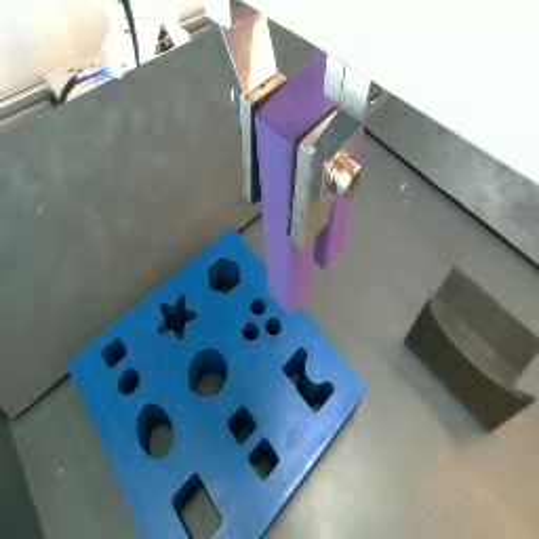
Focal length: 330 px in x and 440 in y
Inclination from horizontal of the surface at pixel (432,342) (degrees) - 90 deg
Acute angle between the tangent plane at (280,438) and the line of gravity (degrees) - 89 deg
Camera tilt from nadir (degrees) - 37 deg
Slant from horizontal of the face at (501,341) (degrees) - 46 deg
